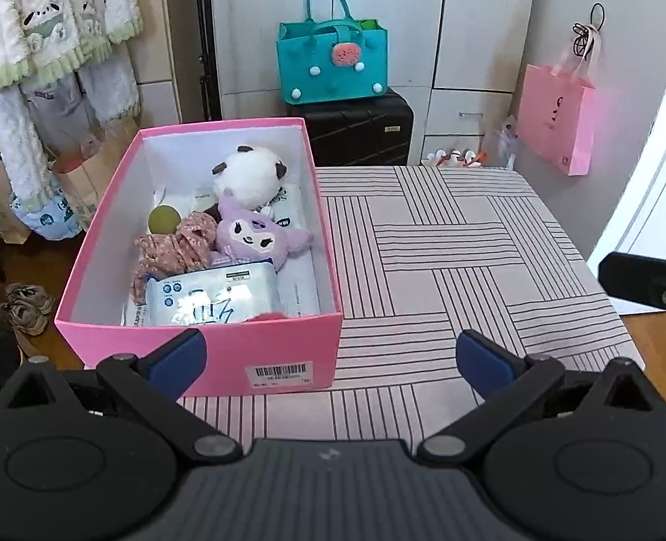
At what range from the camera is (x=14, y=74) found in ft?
1.753

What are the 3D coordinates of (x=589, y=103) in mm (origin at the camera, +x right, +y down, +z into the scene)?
(688, -428, 806)

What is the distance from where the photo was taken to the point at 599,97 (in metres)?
0.810

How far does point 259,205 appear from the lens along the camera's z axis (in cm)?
42.7

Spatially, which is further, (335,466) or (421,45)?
(421,45)

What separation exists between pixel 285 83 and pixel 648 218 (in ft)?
3.608

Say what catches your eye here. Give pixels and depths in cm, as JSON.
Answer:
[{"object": "pink box", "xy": [255, 345], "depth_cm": 25.6}, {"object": "striped tabletop", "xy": [456, 254], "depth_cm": 45.1}]

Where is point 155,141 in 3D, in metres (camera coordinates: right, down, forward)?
(-0.217, -0.155, 0.424)

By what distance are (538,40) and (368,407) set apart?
52.75 inches

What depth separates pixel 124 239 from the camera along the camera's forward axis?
1.209ft

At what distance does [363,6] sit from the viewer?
38.19 inches

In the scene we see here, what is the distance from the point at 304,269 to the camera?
16.37 inches

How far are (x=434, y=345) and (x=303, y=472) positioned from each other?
32.7 centimetres

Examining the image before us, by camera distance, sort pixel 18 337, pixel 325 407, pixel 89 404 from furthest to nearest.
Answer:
pixel 18 337, pixel 325 407, pixel 89 404

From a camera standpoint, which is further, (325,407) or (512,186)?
(512,186)

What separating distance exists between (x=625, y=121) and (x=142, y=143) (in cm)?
106.2

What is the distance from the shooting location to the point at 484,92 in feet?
4.067

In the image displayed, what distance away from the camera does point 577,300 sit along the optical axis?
40.7 cm
